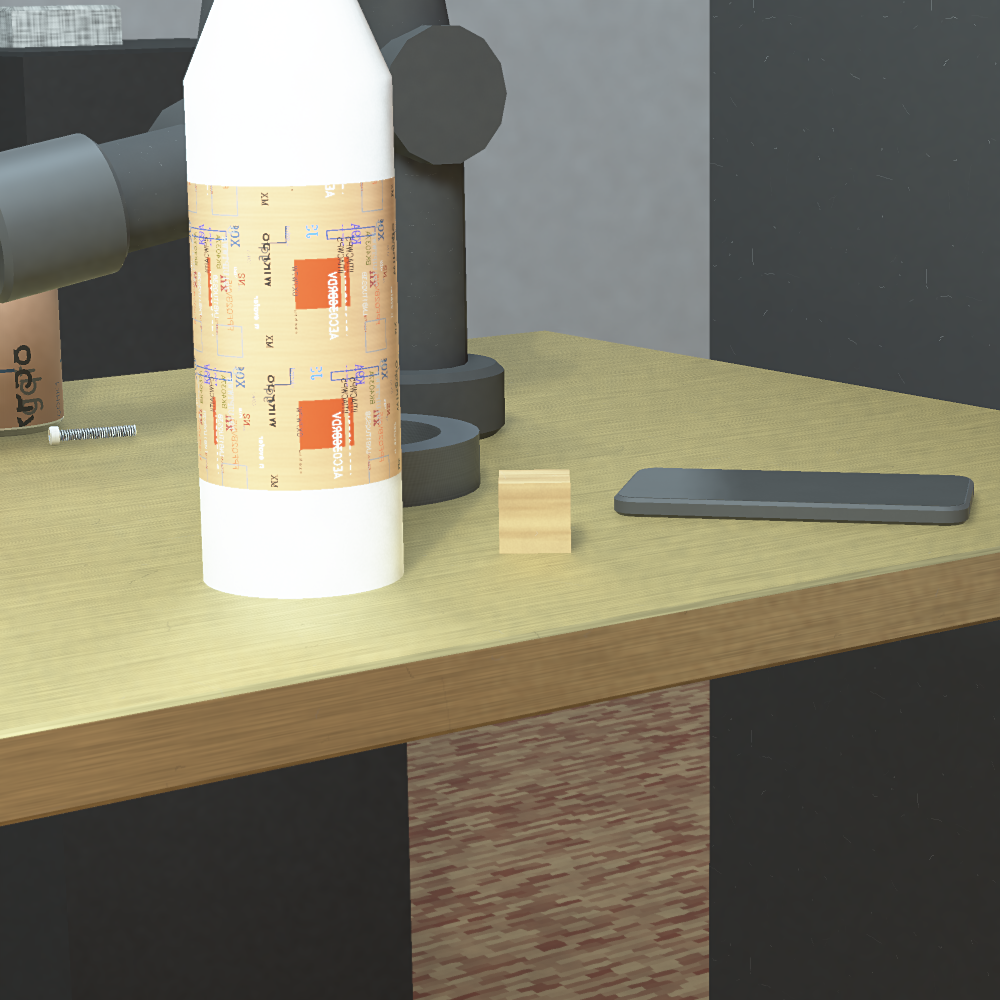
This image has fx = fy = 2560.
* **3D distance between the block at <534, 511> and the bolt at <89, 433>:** 34.1 centimeters
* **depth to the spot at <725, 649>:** 92.7 centimeters
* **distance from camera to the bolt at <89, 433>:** 125.9 centimeters
